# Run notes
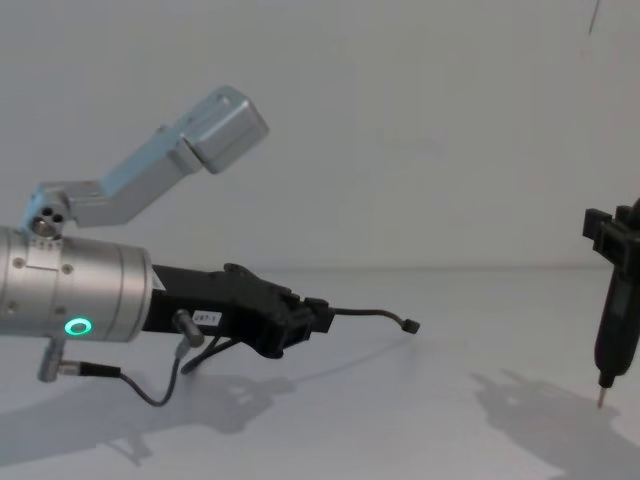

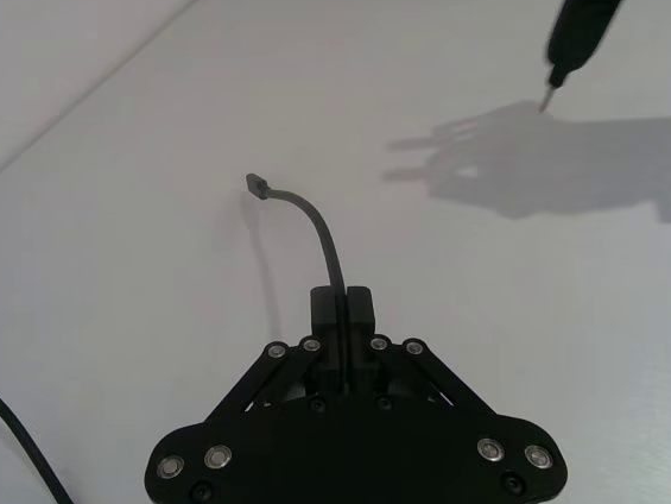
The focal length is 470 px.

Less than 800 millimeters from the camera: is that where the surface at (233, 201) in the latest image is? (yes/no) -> Yes.
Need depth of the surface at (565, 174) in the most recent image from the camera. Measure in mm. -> 305 millimeters.
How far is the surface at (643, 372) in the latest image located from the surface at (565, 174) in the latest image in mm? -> 135 millimeters.
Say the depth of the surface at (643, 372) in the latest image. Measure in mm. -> 224 millimeters.
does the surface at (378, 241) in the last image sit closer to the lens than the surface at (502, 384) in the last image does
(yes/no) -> No.
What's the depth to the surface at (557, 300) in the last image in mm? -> 253 millimeters.
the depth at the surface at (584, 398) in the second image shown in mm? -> 220 millimeters.
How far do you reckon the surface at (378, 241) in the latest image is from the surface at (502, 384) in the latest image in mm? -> 114 millimeters.
